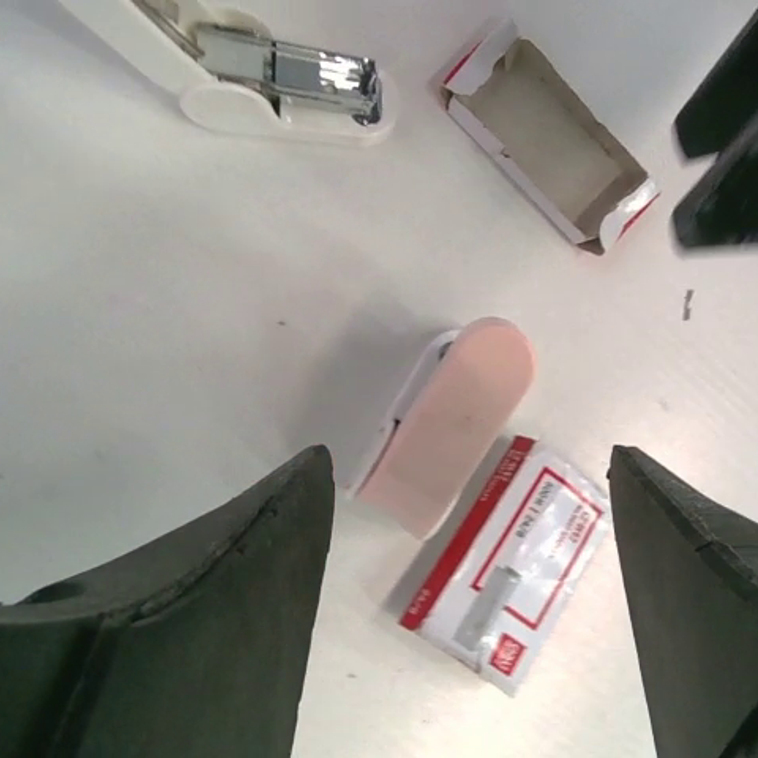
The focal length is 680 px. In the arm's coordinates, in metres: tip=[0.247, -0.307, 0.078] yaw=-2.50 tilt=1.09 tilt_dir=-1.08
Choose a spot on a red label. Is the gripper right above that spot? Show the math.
Red label: pixel (510, 648)
Going straight down, the gripper lands at: (435, 473)
Gap right in the picture ~ 0.027 m
Gap up in the picture ~ -0.050 m
Picture right, in the arm's axes = (cos(yaw), sin(yaw)) = (cos(-2.50), sin(-2.50)) = (-0.801, -0.598)
Picture up, in the arm's axes = (-sin(yaw), cos(yaw)) = (0.598, -0.801)
Move = gap right * picture right + gap up * picture up = 0.027 * (-0.801, -0.598) + (-0.050) * (0.598, -0.801) = (-0.052, 0.024) m
New position = tip + move = (0.247, -0.307) + (-0.052, 0.024) = (0.195, -0.283) m
Length of the move = sqrt((-0.052)**2 + 0.024**2) = 0.057 m
Lined up (within 0.02 m)? 0.057 >= 0.02, so no
